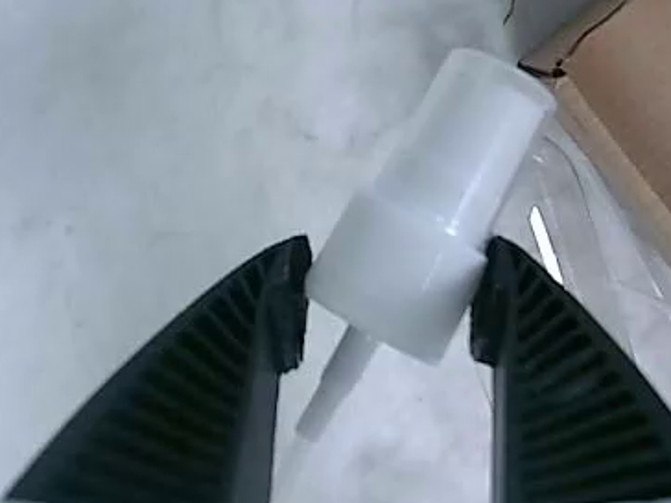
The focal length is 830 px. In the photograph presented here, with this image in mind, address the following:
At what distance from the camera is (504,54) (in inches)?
9.12

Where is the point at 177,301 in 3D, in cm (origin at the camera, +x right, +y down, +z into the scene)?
(-4.6, 1.4, 25.3)

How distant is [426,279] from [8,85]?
162 mm

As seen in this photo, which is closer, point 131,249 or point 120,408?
point 120,408

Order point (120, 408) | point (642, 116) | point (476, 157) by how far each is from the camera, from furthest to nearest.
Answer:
point (642, 116) > point (476, 157) > point (120, 408)

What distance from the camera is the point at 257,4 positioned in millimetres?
232

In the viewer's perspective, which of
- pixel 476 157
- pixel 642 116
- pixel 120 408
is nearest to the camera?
pixel 120 408

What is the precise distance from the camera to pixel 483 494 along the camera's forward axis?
0.864ft

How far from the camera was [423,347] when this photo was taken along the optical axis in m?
0.130

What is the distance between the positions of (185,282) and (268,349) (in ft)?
0.451

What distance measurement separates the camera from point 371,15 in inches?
9.10

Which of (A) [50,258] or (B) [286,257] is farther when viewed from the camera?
(A) [50,258]

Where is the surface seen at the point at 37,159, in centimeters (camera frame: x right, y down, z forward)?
(-8.4, -2.7, 24.5)

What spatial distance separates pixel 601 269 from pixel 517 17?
7.9cm

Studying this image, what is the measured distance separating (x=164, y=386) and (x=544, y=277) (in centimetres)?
5.6

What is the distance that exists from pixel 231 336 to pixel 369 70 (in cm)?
13.9

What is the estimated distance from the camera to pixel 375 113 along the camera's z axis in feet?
0.780

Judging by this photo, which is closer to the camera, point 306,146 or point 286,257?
point 286,257

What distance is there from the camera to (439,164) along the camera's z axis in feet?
0.433

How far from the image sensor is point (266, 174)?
0.243 metres

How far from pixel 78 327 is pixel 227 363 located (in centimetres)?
16.0

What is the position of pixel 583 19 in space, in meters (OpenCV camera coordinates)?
(0.065, -0.061, 0.210)

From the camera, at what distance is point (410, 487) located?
26.4 cm
